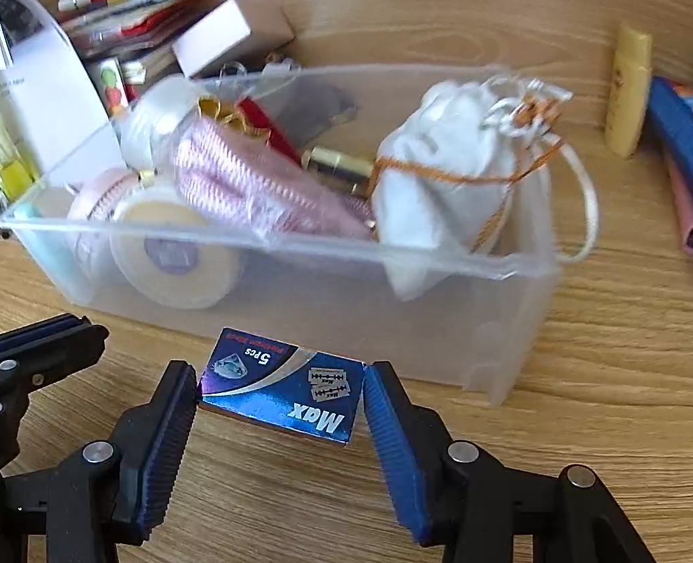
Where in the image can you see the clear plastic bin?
[505, 267]

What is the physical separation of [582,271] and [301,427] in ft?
0.564

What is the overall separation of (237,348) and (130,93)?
0.258 m

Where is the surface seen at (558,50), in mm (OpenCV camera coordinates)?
(179, -179, 265)

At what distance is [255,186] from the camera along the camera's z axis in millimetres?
126

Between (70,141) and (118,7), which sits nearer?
(118,7)

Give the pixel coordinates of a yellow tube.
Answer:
[628, 92]

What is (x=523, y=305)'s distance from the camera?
4.38 inches

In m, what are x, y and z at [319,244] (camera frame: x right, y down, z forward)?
(-0.008, -0.011, 0.119)

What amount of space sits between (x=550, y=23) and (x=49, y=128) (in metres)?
0.442

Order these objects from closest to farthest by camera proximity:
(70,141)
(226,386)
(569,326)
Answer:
1. (226,386)
2. (569,326)
3. (70,141)

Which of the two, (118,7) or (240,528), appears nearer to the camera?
(240,528)

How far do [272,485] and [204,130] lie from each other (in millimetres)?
134

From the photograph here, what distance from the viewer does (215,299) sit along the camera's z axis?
15.9cm

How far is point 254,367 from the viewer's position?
11.7 centimetres

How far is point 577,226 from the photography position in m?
0.221

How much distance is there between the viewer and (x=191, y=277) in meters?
0.150

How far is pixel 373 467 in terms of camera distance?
0.145 metres

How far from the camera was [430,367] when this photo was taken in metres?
0.155

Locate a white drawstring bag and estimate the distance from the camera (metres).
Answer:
[457, 159], 0.135 metres
